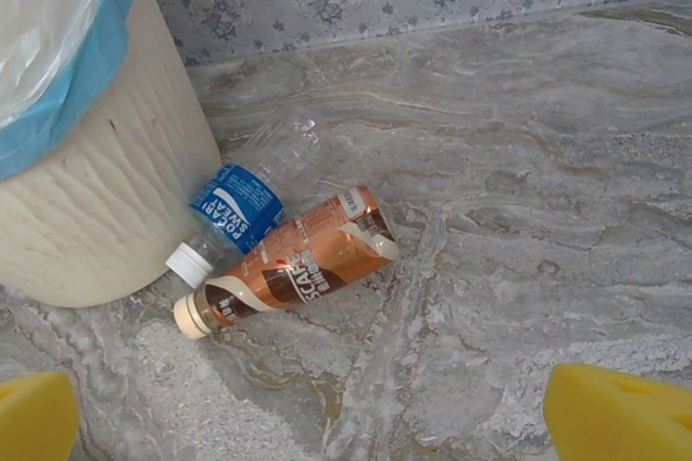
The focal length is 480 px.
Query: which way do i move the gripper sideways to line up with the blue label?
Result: left
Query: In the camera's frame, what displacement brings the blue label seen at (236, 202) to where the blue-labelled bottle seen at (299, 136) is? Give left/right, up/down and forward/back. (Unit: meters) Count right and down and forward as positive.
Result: (0.044, -0.056, 0.055)
